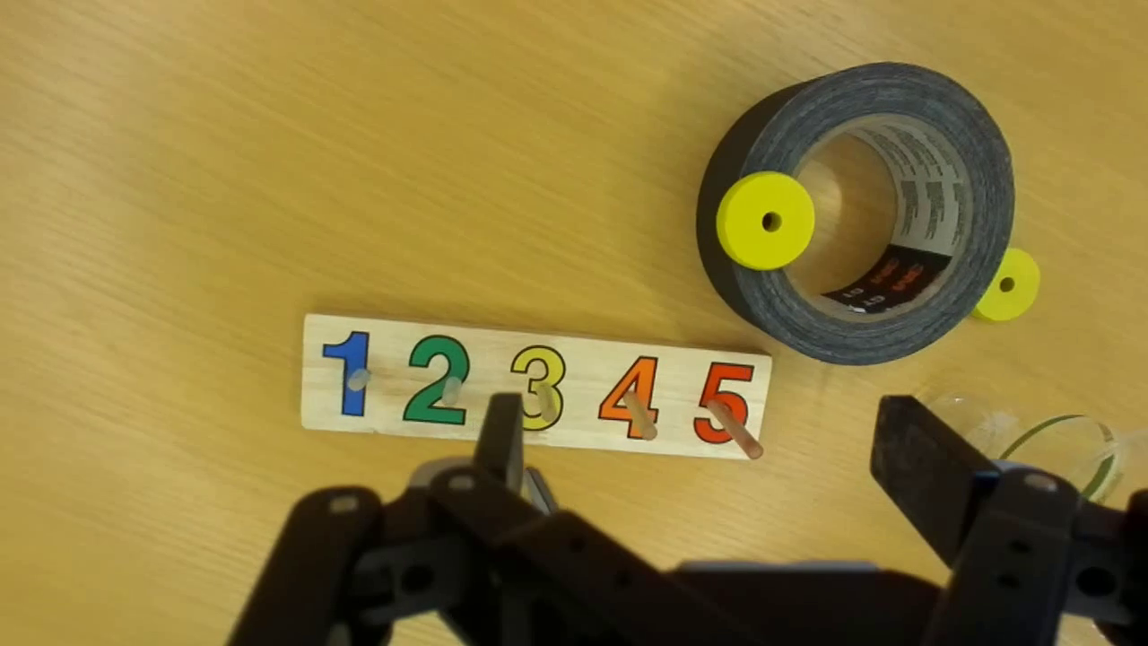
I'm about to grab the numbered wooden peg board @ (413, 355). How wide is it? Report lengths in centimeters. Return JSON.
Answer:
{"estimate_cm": 5.3}
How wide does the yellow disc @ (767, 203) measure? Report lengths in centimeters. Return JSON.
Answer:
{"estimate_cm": 3.7}
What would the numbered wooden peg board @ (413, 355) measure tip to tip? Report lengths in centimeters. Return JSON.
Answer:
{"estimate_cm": 21.5}
